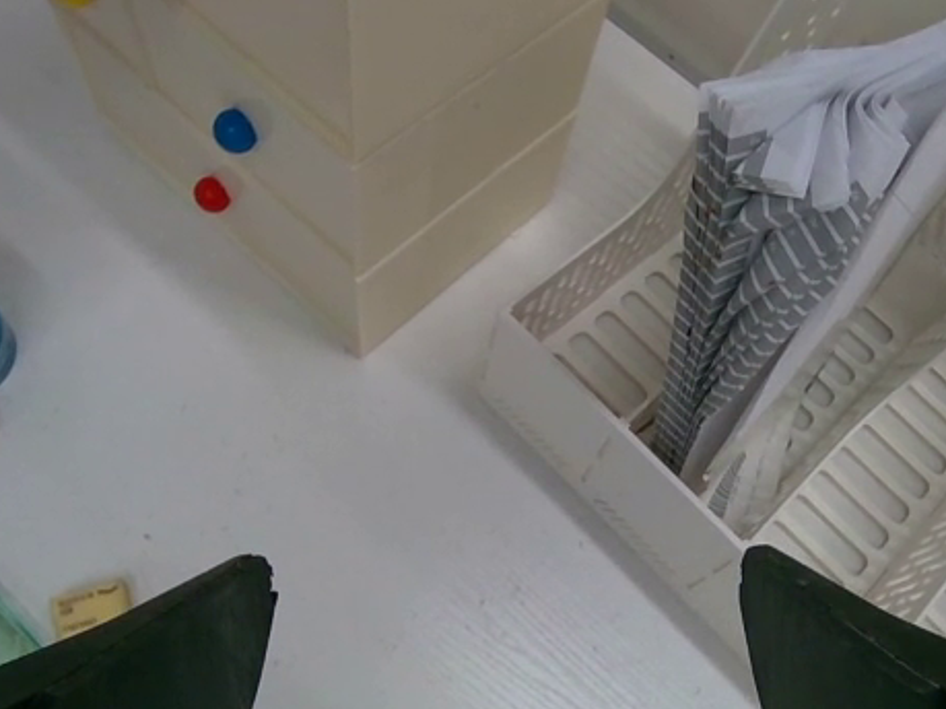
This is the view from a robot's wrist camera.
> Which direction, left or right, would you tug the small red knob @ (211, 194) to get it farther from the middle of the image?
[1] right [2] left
[2]
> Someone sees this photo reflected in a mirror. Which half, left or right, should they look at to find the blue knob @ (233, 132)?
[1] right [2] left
[1]
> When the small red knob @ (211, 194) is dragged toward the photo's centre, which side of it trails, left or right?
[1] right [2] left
[2]
